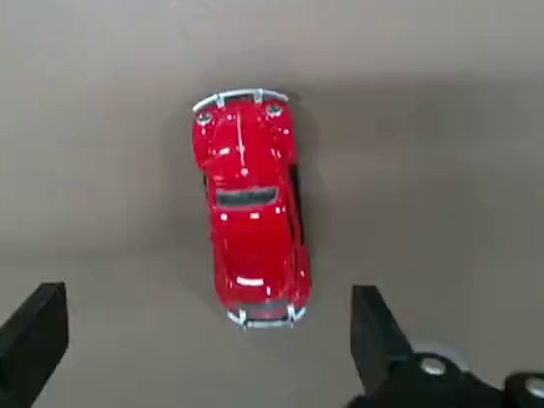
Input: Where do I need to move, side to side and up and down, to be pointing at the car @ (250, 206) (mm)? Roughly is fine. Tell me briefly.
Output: You'd go 12 mm right and 16 mm up.
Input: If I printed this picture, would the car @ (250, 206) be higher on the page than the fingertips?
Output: Yes.
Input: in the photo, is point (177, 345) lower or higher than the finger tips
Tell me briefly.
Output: In the photo, point (177, 345) appears lower than the finger tips.
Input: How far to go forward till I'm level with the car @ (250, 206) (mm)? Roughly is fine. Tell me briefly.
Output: Approx. 46 mm.
